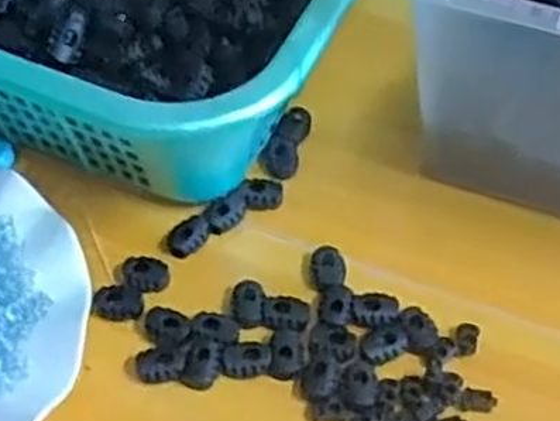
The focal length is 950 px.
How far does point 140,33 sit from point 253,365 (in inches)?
6.58

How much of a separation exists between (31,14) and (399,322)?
23.4cm

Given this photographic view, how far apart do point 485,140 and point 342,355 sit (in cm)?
12.5

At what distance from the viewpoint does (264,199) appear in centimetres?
48.2

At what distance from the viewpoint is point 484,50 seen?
1.409 feet

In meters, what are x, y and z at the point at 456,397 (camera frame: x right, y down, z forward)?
(0.079, 0.083, 0.418)

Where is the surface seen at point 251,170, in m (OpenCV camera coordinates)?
(-0.014, -0.020, 0.492)

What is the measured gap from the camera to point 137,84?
45.9 centimetres

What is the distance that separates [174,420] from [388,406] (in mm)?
95

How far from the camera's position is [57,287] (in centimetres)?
43.6

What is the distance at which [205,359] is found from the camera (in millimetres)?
428

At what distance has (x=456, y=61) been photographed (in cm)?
43.2

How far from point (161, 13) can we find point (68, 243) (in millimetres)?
120

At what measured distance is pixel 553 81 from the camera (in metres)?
0.43

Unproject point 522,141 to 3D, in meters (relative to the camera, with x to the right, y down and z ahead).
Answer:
(0.116, -0.032, 0.451)

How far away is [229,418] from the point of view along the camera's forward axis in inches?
16.38

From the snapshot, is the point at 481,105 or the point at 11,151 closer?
the point at 481,105

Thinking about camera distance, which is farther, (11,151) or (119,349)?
(11,151)

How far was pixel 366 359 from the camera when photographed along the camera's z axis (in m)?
0.43

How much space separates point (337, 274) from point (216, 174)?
0.08m

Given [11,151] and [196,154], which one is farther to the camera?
[11,151]
